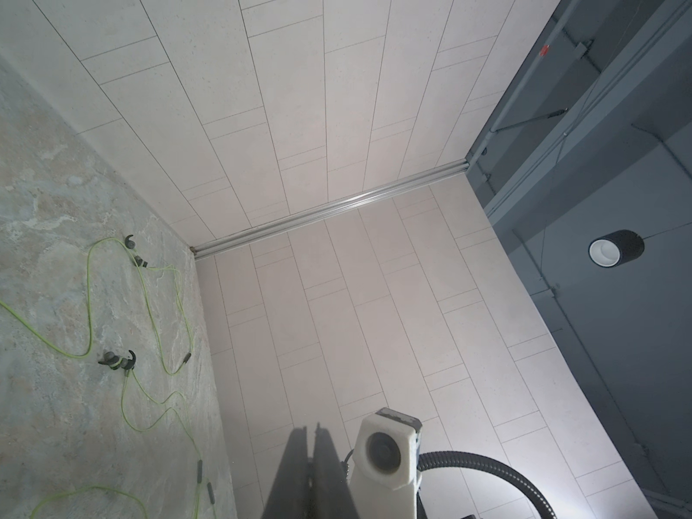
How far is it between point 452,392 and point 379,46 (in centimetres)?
76.7

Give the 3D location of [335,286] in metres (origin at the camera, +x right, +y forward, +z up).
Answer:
(-0.037, 0.871, -0.077)

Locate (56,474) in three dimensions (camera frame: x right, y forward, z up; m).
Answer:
(-0.281, 0.239, -0.195)

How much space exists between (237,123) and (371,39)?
0.286 m

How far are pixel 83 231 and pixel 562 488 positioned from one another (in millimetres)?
1112

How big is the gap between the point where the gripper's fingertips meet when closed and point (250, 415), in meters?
0.762

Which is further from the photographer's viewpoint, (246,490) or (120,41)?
(246,490)

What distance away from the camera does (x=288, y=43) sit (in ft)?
1.595

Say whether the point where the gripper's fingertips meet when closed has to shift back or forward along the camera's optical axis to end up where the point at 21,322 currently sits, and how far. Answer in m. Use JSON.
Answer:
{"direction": "forward", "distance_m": 0.156}

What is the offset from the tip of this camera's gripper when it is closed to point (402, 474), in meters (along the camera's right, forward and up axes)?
(0.044, 0.079, -0.064)

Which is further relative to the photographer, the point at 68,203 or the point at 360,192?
the point at 360,192

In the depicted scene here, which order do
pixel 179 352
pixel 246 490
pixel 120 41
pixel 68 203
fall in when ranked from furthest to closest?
pixel 246 490
pixel 179 352
pixel 120 41
pixel 68 203

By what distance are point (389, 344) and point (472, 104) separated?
626 millimetres

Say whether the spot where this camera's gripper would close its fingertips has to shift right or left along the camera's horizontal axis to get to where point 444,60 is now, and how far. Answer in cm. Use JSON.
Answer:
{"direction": "right", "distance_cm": 20.7}

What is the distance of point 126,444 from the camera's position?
33.7 cm

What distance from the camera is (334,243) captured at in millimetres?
919

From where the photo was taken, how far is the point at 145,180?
1.918 feet

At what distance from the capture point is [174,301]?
0.589 meters

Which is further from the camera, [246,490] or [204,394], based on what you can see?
[246,490]

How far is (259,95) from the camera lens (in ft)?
1.785

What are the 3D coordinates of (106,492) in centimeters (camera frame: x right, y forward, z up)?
(-27.2, 28.6, -24.8)

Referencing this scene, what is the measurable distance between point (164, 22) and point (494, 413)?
40.28 inches

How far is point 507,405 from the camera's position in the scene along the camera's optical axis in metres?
0.797

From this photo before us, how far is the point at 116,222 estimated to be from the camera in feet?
1.520

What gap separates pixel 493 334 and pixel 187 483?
80.0 centimetres

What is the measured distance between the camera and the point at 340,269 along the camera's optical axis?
89.1 cm

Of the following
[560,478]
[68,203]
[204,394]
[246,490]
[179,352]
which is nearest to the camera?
[68,203]
